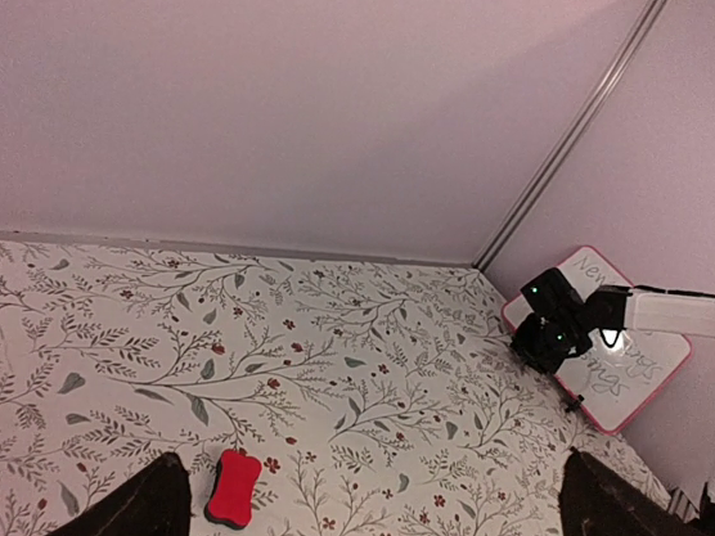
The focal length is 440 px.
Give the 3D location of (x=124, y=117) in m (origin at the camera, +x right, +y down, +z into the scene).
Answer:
(-0.274, -0.174, 0.443)

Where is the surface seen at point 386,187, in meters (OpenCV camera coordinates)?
(0.049, -0.139, 0.744)

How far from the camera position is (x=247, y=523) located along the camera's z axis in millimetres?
318

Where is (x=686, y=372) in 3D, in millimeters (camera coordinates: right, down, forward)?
(669, 218, 705)

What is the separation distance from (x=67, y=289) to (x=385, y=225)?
21.88 inches

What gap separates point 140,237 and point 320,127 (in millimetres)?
298

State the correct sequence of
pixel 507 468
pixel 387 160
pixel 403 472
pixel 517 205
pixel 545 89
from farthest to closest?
1. pixel 517 205
2. pixel 545 89
3. pixel 387 160
4. pixel 507 468
5. pixel 403 472

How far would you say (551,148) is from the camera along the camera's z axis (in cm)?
91.9

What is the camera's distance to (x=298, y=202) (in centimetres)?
67.2

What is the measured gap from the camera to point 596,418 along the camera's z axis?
693mm

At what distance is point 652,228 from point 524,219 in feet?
1.061

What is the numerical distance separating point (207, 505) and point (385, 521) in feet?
0.600

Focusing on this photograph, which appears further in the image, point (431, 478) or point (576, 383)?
point (576, 383)

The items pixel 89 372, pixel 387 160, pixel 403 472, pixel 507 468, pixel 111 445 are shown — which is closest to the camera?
pixel 111 445

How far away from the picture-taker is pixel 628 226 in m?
0.822

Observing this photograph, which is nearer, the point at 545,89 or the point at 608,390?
the point at 608,390

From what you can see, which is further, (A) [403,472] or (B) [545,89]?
(B) [545,89]

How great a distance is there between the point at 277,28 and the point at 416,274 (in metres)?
0.541

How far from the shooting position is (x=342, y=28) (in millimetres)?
505

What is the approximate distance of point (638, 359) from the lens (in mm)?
723

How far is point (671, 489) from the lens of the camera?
0.688m

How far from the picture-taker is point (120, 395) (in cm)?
36.8

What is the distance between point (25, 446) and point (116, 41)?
40.5cm
